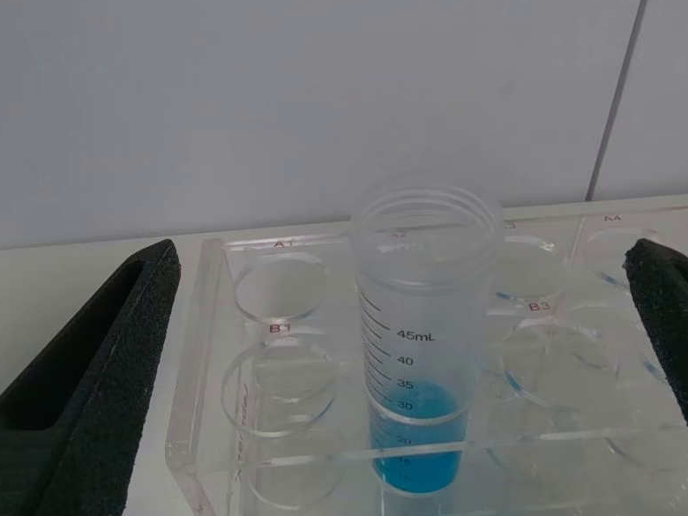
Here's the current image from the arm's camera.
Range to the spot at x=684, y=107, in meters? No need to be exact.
0.29
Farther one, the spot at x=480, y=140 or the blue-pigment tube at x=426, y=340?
spot at x=480, y=140
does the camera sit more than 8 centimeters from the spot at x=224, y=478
yep
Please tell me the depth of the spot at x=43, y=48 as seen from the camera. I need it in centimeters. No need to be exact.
25
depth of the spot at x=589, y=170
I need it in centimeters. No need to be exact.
30
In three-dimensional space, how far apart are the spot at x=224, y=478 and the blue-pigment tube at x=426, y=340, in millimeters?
117
